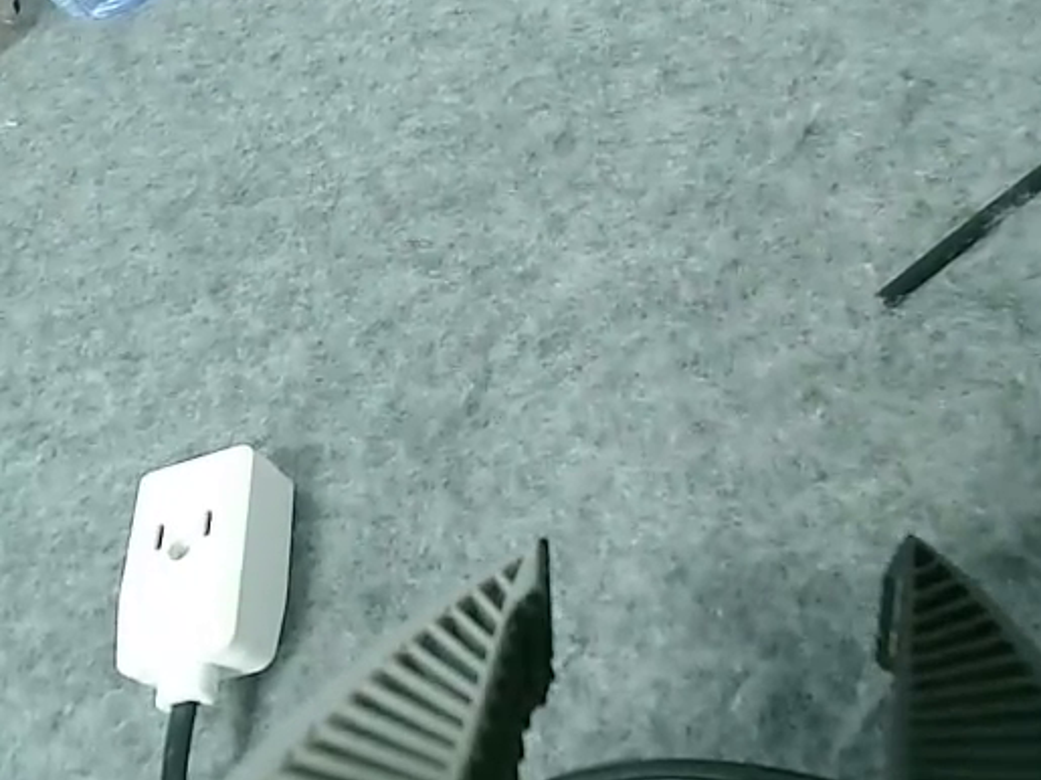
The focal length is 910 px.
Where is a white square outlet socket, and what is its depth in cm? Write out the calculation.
Location: (205, 560)
Endpoints: (187, 711), (224, 449)
Apparent span = √((224 - 187)² + (711 - 449)²) = 265 px
Actual span ≈ 5.1 cm
Depth = focal length × actual span / apparent span = 910 × 5.1 / 265 = 17.5 cm
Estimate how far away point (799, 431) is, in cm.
17.9
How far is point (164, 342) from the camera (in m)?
0.230
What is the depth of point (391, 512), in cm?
19.3
